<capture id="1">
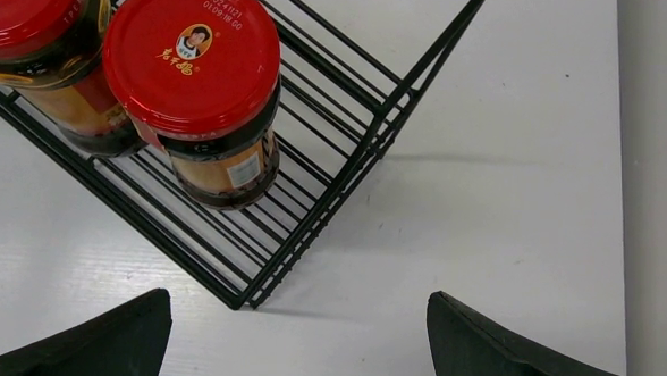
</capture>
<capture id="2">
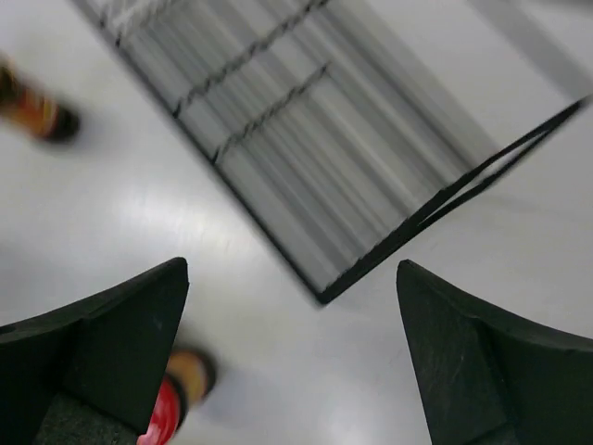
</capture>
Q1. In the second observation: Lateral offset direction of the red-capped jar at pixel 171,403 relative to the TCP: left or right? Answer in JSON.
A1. {"value": "left"}

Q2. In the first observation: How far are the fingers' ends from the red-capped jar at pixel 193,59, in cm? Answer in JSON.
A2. {"value_cm": 9.7}

